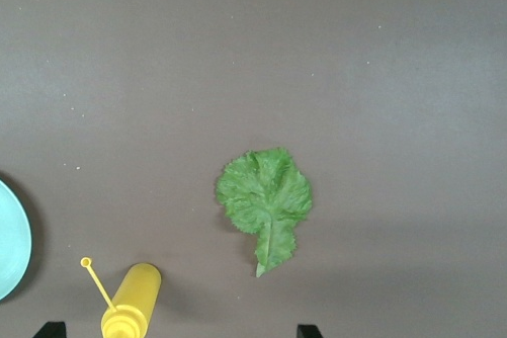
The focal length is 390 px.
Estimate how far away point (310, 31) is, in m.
0.49
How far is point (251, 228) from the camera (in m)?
0.51
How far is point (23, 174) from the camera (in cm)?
51.6
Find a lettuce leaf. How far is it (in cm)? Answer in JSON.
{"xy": [263, 193], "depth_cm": 51.1}
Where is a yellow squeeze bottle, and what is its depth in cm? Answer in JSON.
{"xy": [125, 318], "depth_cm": 38.7}
